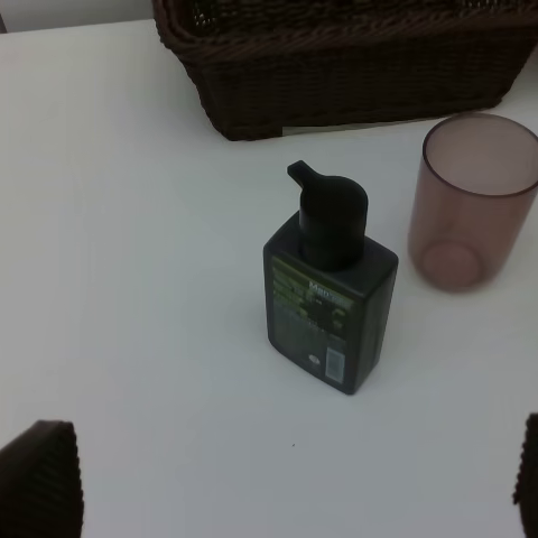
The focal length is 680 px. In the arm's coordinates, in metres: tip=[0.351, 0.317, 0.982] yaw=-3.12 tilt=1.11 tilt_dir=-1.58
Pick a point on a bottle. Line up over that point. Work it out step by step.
Bottle: at (330, 277)
Spot straight below the gripper: below the picture
Offset right in the picture ≈ 0.030 m
Offset up in the picture ≈ 0.150 m
Picture right, in the arm's axes = (cos(yaw), sin(yaw)) = (cos(-3.12), sin(-3.12)) = (-1.000, -0.022)
Picture up, in the arm's axes = (-sin(yaw), cos(yaw)) = (0.022, -1.000)
Move = offset right · picture right + offset up · picture up = 0.030 · (-1.000, -0.022) + 0.150 · (0.022, -1.000) = (-0.027, -0.151) m
Target = tip + move = (0.351, 0.317) + (-0.027, -0.151) = (0.324, 0.166) m
Distance to move = √((-0.027)² + (-0.151)²) = 0.153 m
Lined up already (within 0.02 m)? 0.153 ≥ 0.02, so no
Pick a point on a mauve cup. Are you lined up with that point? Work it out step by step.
Mauve cup: at (487, 165)
Spot straight below the gripper: below the picture
Offset right in the picture ≈ 0.132 m
Offset up in the picture ≈ 0.254 m
Picture right, in the arm's axes = (cos(yaw), sin(yaw)) = (cos(-3.12), sin(-3.12)) = (-1.000, -0.022)
Picture up, in the arm's axes = (-sin(yaw), cos(yaw)) = (0.022, -1.000)
Move = offset right · picture right + offset up · picture up = 0.132 · (-1.000, -0.022) + 0.254 · (0.022, -1.000) = (-0.126, -0.257) m
Target = tip + move = (0.351, 0.317) + (-0.126, -0.257) = (0.225, 0.060) m
Distance to move = √((-0.126)² + (-0.257)²) = 0.286 m
Lined up (within 0.02 m)? 0.286 ≥ 0.02, so no
